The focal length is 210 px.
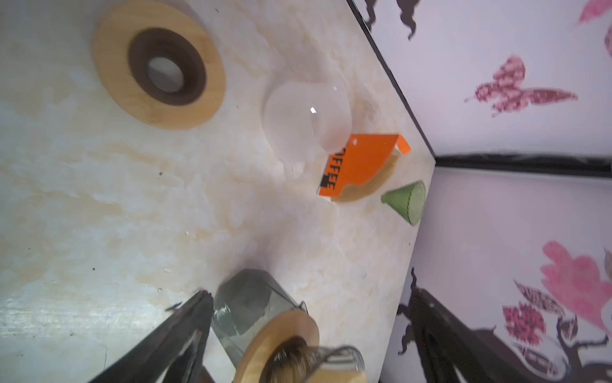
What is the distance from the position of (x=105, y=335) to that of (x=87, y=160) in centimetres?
15.4

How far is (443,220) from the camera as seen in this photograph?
733 millimetres

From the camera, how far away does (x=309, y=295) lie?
0.388 metres

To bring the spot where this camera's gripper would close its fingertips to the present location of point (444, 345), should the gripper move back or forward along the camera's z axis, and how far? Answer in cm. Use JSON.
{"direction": "back", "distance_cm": 2.2}

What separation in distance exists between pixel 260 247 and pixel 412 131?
0.516m

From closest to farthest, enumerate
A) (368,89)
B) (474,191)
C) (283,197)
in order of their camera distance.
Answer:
1. (283,197)
2. (368,89)
3. (474,191)

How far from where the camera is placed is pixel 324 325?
0.427 metres

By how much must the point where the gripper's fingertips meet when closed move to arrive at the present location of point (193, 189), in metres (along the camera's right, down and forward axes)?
(-0.129, -0.043, 0.146)

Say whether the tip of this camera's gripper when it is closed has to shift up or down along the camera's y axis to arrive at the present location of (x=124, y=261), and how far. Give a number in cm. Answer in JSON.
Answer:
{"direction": "down", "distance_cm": 2.1}

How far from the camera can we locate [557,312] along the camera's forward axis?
0.506m

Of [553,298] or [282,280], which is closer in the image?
[282,280]

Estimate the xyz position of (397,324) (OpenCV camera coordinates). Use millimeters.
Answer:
(293, 445, 717)

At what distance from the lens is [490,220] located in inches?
25.64

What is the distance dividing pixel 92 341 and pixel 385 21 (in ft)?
1.991

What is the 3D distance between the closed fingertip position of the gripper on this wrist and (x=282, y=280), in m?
0.267

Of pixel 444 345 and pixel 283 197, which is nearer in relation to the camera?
pixel 444 345

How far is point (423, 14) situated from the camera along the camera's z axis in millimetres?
398

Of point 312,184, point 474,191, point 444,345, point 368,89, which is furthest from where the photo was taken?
point 474,191

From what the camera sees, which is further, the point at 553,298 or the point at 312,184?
the point at 553,298

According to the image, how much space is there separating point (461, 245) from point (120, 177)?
0.833 m

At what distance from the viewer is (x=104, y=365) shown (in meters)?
0.204

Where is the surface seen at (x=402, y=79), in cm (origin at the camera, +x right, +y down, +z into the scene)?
(23.4, -24.2, 53.7)

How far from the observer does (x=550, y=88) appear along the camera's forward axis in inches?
17.50

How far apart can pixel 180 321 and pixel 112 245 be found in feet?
0.612

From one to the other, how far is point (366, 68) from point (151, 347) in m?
0.472

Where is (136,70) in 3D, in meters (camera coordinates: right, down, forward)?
(-0.144, -0.086, 0.177)

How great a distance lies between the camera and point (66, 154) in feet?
0.568
